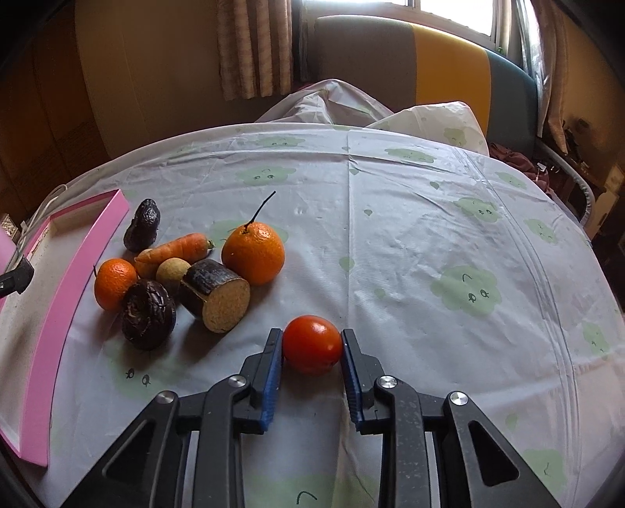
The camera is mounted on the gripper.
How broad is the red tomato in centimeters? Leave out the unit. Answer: 2.8
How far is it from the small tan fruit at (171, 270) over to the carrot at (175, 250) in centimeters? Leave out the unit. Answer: 2.0
